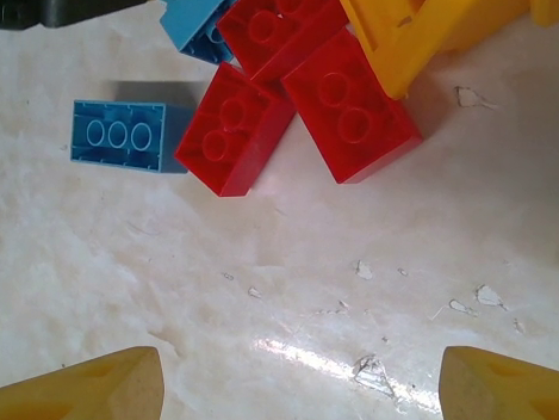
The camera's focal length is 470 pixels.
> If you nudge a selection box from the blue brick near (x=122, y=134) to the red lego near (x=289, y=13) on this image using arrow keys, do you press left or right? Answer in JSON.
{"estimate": "right"}
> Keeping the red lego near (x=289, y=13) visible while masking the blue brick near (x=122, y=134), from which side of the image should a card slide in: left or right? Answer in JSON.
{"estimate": "left"}
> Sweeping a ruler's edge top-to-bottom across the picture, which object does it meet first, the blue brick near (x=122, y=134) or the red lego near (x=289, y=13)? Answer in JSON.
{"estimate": "the red lego"}
